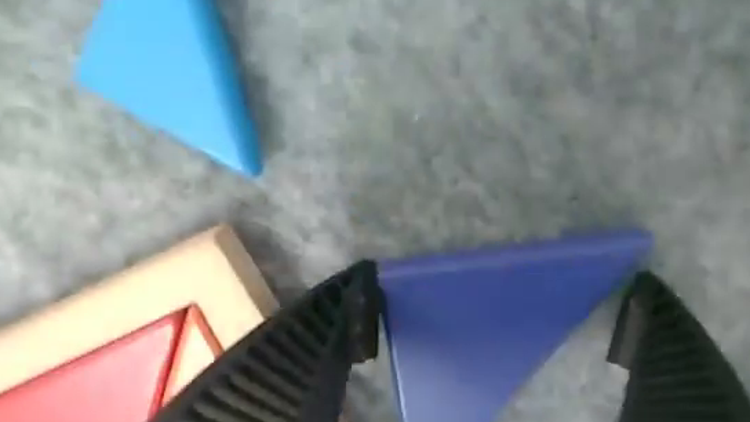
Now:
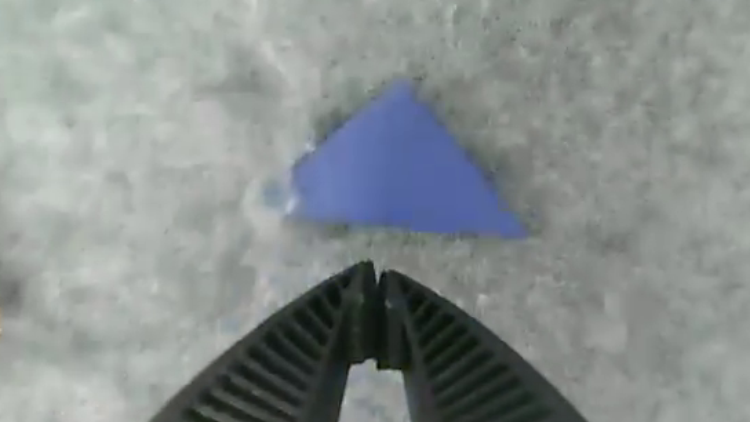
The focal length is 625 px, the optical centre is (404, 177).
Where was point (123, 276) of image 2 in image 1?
out of view
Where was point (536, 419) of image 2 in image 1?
on the gripper
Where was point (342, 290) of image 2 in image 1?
on the gripper
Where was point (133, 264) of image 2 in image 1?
out of view
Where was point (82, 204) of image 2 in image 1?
out of view
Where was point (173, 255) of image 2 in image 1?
out of view
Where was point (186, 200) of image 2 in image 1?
out of view
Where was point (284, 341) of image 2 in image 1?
on the gripper
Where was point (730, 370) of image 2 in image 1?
out of view
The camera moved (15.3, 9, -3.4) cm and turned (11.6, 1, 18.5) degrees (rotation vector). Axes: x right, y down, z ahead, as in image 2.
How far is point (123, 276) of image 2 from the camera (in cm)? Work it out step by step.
Same point in image 1: out of view, so can't triangulate
Estimated depth ≈ 15.4 cm
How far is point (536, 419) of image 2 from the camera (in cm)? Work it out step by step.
Same point in image 1: it moves with the camera, so can't triangulate
Estimated depth ≈ 8.7 cm
